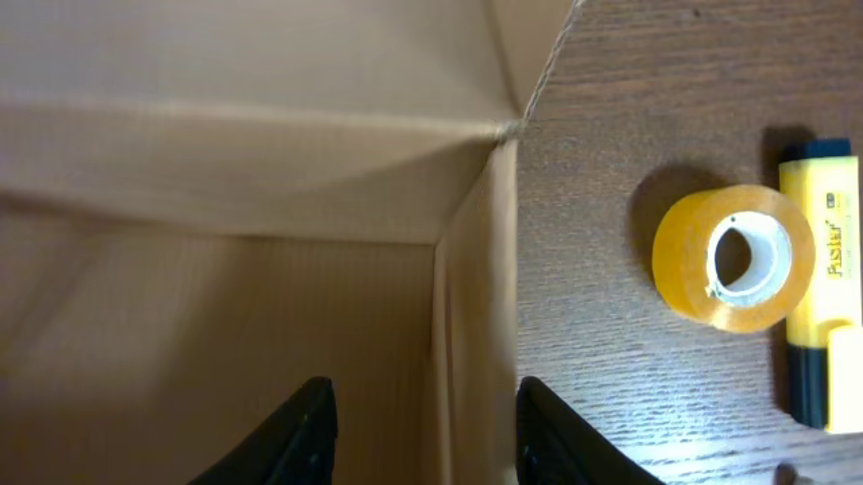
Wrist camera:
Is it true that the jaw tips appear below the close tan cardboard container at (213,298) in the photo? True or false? true
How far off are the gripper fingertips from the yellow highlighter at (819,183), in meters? 0.181 m
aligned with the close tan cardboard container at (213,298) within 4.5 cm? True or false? false
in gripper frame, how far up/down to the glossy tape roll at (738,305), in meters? down: 0.022 m
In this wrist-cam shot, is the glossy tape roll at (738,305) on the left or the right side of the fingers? right
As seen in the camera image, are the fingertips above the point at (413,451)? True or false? true
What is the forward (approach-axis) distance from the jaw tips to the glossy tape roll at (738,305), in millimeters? 68 mm
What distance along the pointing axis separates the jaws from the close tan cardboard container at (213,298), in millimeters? 71 mm
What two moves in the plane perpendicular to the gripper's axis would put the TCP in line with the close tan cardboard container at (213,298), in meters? left: 0.085 m, then down: 0.021 m
